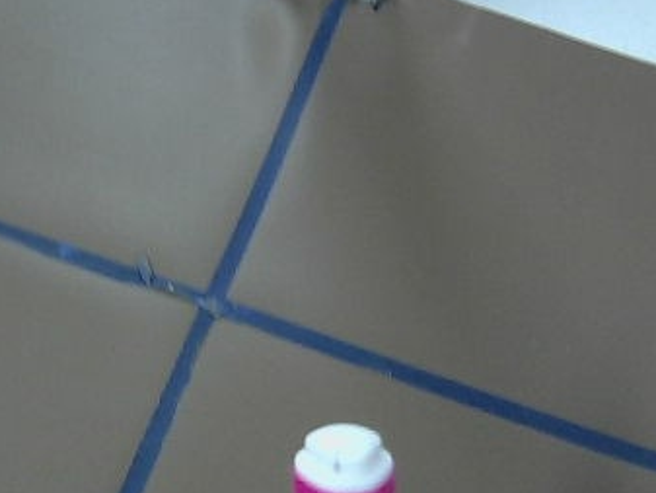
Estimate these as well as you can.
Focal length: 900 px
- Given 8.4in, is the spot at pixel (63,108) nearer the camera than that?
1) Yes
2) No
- 2
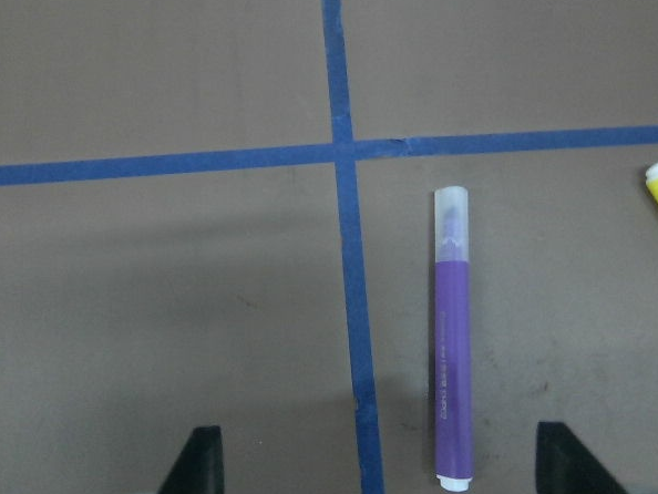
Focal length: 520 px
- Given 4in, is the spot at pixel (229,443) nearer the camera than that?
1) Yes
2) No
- 2
